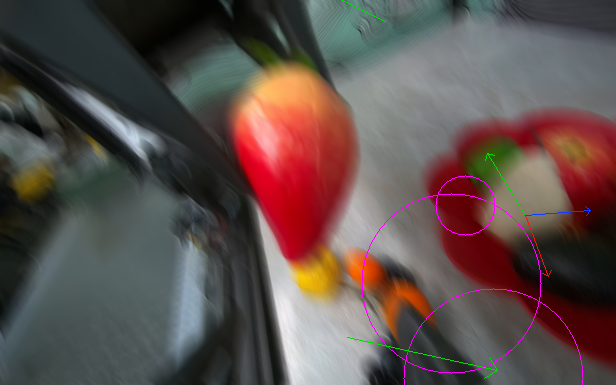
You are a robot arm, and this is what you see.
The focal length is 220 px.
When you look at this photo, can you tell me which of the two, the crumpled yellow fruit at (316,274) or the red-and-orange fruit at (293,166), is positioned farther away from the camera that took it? The crumpled yellow fruit
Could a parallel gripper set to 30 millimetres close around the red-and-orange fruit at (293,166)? Nope
